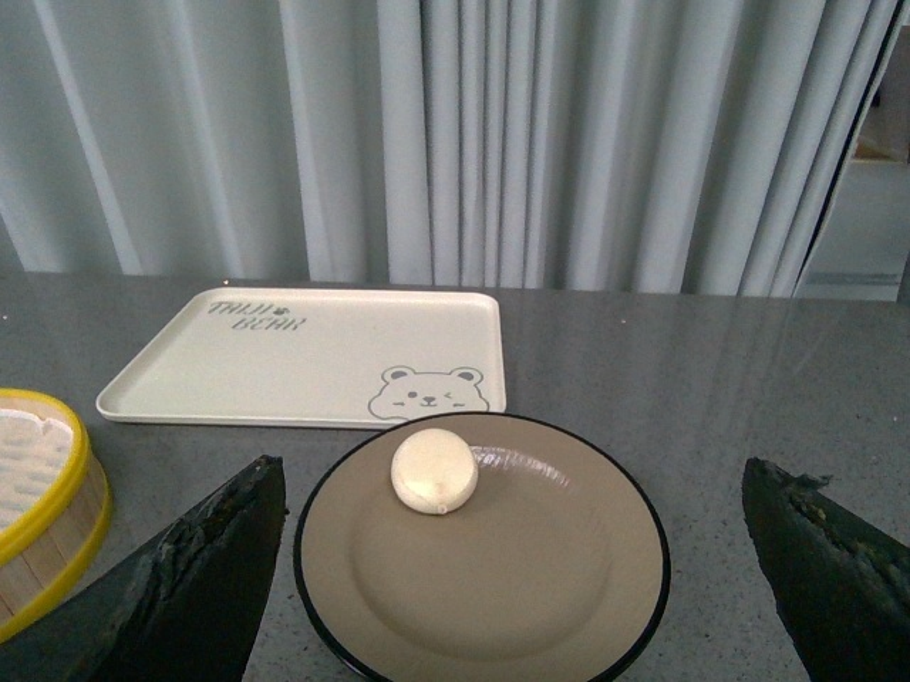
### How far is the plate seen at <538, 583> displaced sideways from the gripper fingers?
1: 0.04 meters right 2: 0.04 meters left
1

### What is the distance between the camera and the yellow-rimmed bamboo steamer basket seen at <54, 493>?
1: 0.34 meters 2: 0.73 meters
1

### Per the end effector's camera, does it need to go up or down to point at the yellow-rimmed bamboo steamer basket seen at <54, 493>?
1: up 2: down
2

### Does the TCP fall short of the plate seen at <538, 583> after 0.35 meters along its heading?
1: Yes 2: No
2

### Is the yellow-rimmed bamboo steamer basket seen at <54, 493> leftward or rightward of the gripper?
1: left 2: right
1

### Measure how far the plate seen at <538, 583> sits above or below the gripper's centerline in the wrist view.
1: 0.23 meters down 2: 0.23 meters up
1

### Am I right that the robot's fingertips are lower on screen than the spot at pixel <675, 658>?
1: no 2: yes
1

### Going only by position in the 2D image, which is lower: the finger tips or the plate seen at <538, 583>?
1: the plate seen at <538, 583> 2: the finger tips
1

